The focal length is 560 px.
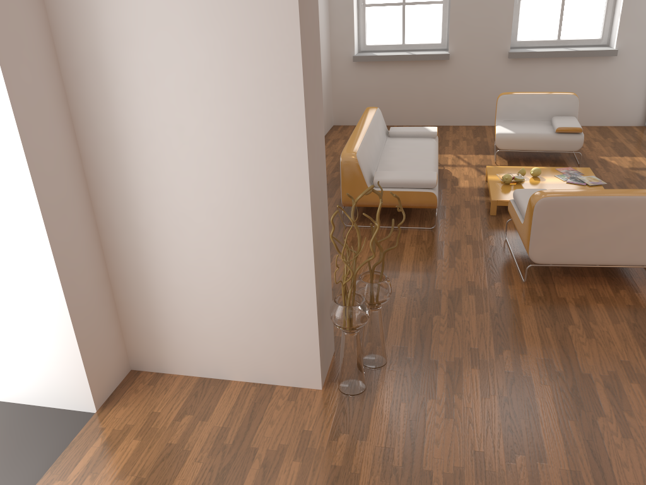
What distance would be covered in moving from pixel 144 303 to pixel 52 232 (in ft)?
2.14

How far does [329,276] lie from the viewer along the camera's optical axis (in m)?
3.03

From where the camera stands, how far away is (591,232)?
363cm

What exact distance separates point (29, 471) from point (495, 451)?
9.17 ft

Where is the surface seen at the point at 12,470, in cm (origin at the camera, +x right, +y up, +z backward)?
(-184, -135, -332)

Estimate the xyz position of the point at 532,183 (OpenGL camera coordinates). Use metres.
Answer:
(1.97, 0.56, -5.27)

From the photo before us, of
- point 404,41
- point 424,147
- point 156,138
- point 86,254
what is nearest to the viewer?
point 156,138

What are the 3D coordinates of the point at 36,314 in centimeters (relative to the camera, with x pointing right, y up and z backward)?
(-138, -35, -270)

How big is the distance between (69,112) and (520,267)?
3.12m

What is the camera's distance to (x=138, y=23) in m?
2.35

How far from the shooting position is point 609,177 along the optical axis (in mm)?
5758

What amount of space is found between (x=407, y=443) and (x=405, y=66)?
633 cm

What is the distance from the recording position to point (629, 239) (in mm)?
3616

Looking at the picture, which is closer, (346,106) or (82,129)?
(82,129)

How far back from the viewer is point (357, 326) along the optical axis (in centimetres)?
271

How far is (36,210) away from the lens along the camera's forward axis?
2.43m

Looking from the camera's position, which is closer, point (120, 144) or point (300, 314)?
point (120, 144)

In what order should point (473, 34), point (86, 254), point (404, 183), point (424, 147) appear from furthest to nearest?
point (473, 34) → point (424, 147) → point (404, 183) → point (86, 254)

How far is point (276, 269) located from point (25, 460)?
2116mm

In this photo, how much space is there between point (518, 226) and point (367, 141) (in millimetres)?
1733

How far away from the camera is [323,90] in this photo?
7.71 metres

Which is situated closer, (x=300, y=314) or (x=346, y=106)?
(x=300, y=314)

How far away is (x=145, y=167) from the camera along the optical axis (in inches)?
103
